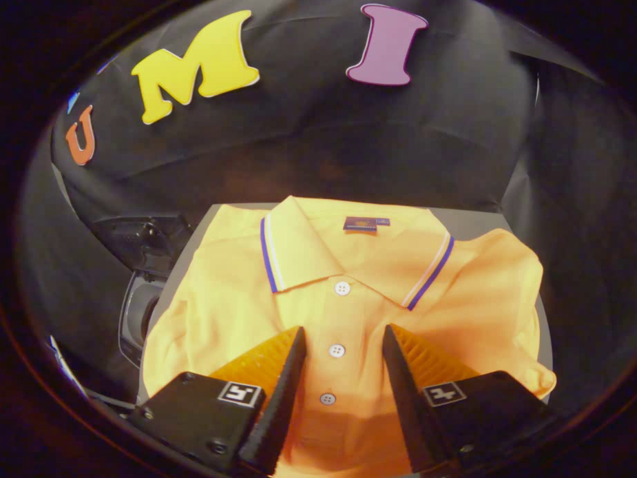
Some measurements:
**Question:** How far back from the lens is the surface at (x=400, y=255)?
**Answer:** 13.5 cm.

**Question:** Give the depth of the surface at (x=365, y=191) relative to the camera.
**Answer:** 61.4 cm.

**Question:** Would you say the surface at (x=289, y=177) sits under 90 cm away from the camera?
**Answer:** Yes.

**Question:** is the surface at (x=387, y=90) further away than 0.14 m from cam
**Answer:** Yes.

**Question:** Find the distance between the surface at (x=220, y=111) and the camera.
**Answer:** 40.2 cm.

